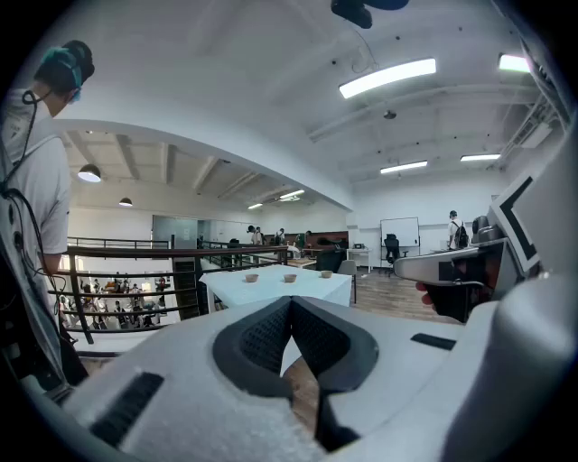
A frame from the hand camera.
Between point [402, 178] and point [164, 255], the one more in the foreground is point [164, 255].
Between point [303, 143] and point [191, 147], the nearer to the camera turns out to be point [191, 147].
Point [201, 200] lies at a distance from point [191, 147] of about 18.2 ft.
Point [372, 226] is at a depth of 13.9 ft.
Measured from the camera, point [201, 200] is 19.1 ft away.
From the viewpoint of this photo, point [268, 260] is 8.4 ft away.
